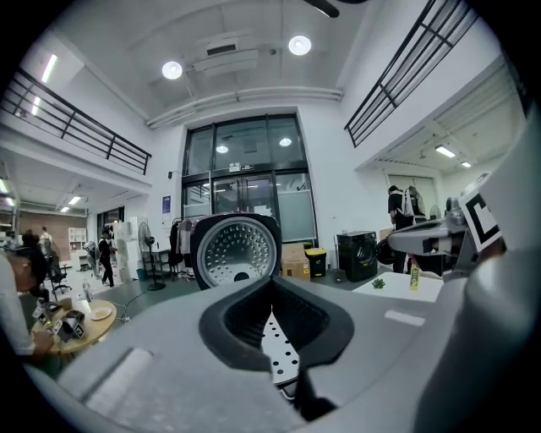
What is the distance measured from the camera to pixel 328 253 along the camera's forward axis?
2.687 metres

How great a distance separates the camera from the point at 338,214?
2748 millimetres

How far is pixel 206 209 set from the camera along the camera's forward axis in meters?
3.099

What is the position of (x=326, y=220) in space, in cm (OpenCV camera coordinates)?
(131.1, 12.4, 275.1)

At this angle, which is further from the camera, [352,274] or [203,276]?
[352,274]

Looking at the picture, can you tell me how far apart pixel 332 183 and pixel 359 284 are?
2.213 m

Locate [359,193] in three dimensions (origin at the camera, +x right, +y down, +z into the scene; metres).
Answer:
(2.255, -0.540, 2.764)

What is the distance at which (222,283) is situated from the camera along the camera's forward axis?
31.0 centimetres

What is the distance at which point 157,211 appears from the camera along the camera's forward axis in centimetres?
277.7

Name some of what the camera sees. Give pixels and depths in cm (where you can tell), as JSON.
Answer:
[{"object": "lid", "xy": [235, 248], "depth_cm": 33.6}, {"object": "tray", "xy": [280, 353]}]

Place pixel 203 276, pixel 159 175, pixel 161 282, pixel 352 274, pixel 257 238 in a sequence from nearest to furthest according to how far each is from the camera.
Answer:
pixel 203 276 → pixel 257 238 → pixel 352 274 → pixel 161 282 → pixel 159 175

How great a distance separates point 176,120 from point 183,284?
4.544 meters

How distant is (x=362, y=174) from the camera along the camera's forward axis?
9.164 feet

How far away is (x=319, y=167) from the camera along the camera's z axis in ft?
9.299

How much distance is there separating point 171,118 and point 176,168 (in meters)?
1.717

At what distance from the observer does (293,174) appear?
315.8 centimetres

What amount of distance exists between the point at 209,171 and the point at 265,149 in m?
1.605

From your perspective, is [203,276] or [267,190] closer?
[203,276]
